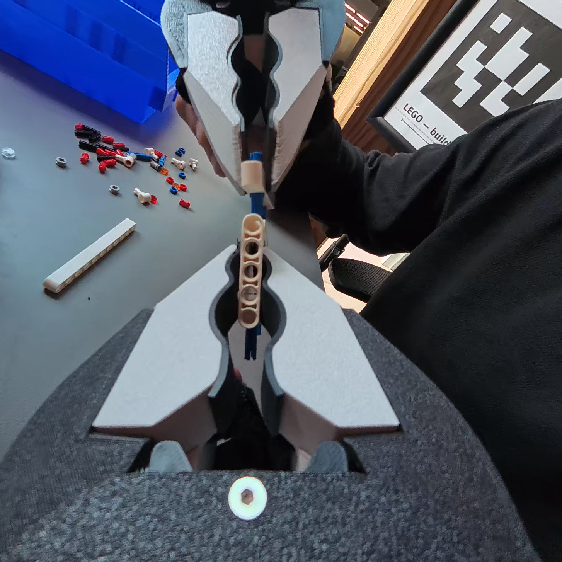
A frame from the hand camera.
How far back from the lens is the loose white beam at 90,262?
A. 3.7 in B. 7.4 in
B
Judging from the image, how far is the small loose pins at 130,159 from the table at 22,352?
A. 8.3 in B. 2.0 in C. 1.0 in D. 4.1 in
A
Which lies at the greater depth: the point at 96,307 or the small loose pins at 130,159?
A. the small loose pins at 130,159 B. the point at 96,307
A
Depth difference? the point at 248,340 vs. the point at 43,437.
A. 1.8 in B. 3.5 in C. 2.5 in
C
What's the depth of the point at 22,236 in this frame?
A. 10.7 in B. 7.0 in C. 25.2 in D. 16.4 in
B
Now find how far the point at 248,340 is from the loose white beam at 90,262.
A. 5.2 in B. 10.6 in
A
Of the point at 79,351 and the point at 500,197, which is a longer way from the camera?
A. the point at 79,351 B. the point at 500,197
B
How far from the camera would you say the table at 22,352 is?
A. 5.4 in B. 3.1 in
A
